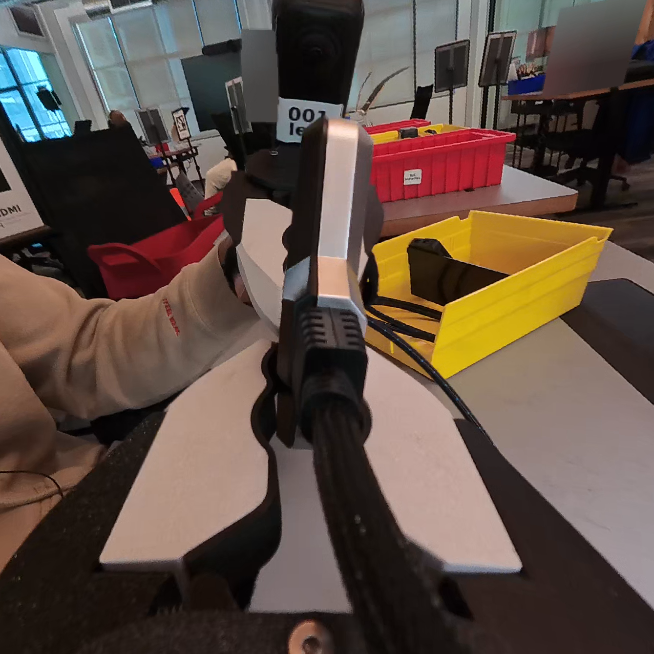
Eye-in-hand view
**Question:** Does the surface at column 11, row 529 lie farther from the camera than the surface at column 560, row 393?
**Answer:** No

**Question:** Now find how far the surface at column 2, row 370 is from the surface at column 530, row 433. (Unit: centimeters) Just the number.
**Answer:** 48.6

**Question:** Which is farther from the spot the photo was taken from, the surface at column 606, row 285 or the surface at column 270, row 242?
**Answer:** surface at column 606, row 285

**Question:** Quick one: the surface at column 74, row 230 nearer the lens than the surface at column 2, row 370?
**Answer:** No

**Question:** Tell me the distance between the camera and the surface at column 530, row 433. (Unit: centimeters) Just the number.
**Answer:** 36.3

**Question:** how far away is the surface at column 560, row 393 from the surface at column 606, row 285
(Unit: centimeters) Just the number.
**Answer:** 28.4

**Question:** So how far is the surface at column 11, row 529 from the surface at column 270, row 242 in centimeters? Just the number.
**Answer:** 32.2

